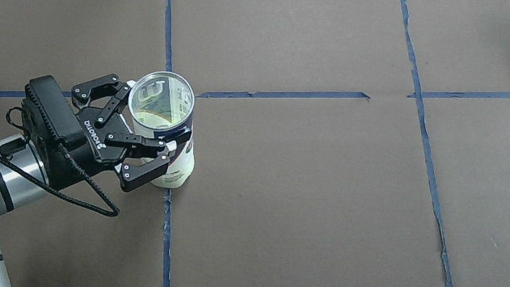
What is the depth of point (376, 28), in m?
0.942
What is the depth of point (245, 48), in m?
0.931
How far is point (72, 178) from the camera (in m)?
0.619
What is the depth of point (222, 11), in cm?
95.2
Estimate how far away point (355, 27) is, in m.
0.942
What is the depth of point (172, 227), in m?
0.822
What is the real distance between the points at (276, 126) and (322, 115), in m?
0.076
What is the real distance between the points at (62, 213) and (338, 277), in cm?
40.5
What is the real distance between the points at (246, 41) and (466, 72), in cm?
35.8
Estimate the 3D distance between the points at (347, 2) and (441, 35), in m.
0.163
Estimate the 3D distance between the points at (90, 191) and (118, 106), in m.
0.218
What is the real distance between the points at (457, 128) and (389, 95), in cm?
11.5
